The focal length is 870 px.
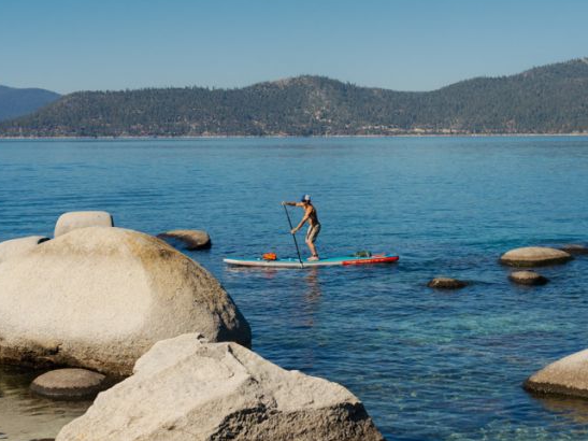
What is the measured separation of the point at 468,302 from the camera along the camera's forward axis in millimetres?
26301

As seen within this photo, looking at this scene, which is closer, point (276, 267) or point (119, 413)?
point (119, 413)

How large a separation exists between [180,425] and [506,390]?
24.4 feet

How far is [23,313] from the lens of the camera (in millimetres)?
19619

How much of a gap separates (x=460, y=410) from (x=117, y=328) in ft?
23.8

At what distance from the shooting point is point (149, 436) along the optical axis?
12771 millimetres

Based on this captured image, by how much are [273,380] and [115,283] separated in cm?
650

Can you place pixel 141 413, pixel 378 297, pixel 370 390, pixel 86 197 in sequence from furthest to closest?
pixel 86 197 → pixel 378 297 → pixel 370 390 → pixel 141 413

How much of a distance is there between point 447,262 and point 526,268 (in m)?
3.40

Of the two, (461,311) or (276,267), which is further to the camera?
(276,267)

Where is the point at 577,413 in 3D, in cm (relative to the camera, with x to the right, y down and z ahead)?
(524, 358, 1567)

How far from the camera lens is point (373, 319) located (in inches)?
965

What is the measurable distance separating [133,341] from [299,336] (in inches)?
224

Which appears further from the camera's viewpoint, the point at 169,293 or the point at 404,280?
the point at 404,280

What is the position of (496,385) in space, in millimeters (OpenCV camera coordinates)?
(4157, 3406, 17601)

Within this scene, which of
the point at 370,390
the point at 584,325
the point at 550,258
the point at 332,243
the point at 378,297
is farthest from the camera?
the point at 332,243

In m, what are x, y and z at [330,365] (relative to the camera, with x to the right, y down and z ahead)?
(0.84, 3.28, 19.74)

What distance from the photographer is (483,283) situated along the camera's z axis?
29563 millimetres

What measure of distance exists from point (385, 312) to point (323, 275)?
722 cm

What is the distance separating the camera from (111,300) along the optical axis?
61.7ft

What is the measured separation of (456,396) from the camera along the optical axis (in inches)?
669

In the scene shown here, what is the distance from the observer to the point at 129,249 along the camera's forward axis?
19360 mm

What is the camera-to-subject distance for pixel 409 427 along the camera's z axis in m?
15.3
